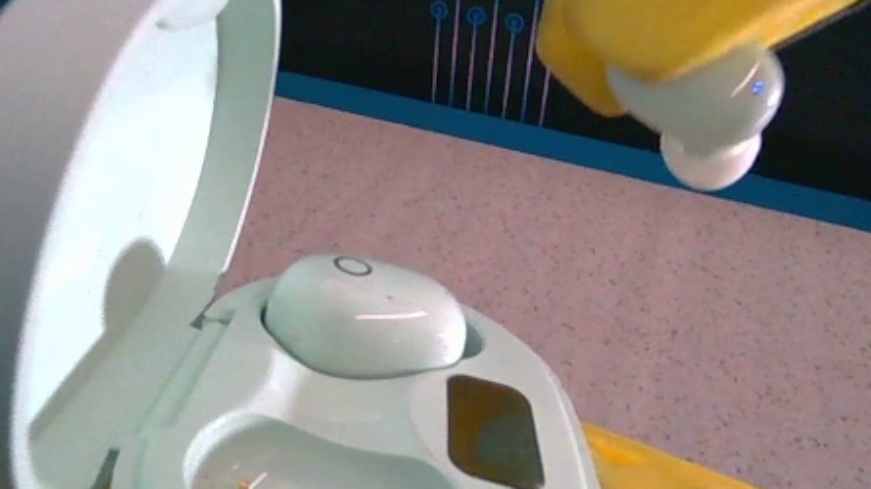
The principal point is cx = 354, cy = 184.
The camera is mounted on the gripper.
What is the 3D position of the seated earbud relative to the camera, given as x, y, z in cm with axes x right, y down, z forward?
(0.1, 1.3, 7.4)
